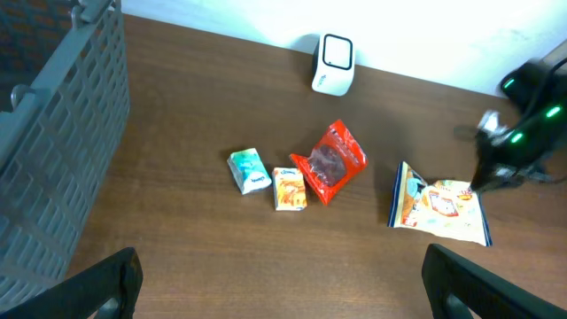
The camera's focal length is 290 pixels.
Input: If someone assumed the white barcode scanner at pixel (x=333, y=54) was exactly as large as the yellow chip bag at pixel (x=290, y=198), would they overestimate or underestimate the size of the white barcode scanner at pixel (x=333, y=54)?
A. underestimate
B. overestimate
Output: A.
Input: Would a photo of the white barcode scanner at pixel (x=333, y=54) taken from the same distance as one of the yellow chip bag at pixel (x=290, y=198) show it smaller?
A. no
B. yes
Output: A.
